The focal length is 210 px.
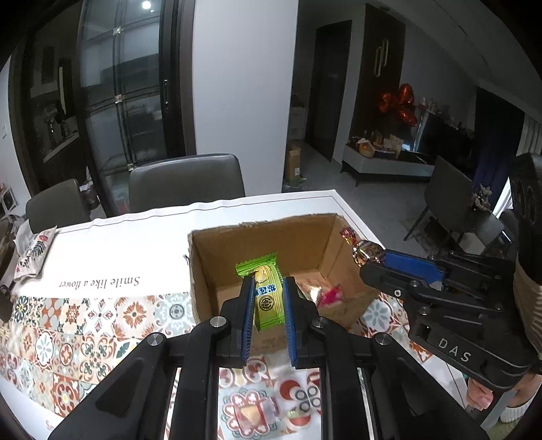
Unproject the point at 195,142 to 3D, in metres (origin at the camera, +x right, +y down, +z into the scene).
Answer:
(-0.451, -0.539, 1.148)

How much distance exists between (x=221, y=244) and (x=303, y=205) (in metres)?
0.36

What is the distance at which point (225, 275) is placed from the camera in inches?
13.68

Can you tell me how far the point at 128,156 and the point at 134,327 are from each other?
1316mm

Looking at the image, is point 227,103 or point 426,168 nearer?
point 227,103

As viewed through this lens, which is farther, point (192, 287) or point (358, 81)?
point (358, 81)

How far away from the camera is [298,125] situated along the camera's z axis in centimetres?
318.0

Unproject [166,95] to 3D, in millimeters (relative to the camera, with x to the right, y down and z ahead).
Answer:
(-618, -815, 952)

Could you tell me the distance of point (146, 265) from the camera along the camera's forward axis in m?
0.40

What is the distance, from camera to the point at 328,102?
2446 mm

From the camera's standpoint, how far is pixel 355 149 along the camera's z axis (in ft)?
6.88

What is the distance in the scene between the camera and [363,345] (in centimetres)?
6.9

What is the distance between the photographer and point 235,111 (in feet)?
3.57

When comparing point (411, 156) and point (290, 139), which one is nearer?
point (411, 156)

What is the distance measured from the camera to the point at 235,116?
43.68 inches

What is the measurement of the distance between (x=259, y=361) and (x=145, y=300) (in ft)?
0.80

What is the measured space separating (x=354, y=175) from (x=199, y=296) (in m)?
2.45
